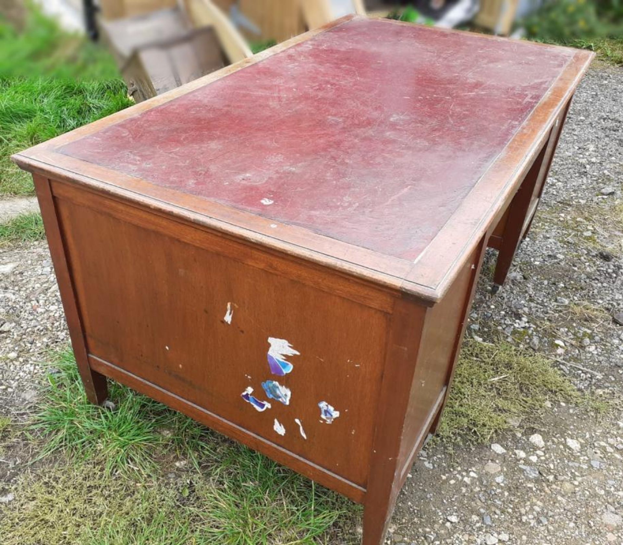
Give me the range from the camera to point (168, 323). It's about 7ft away.
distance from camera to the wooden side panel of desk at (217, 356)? Close to 7ft.
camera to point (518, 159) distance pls Around 7ft.
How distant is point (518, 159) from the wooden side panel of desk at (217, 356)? That's roughly 3ft.
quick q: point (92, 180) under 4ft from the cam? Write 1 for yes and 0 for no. 0
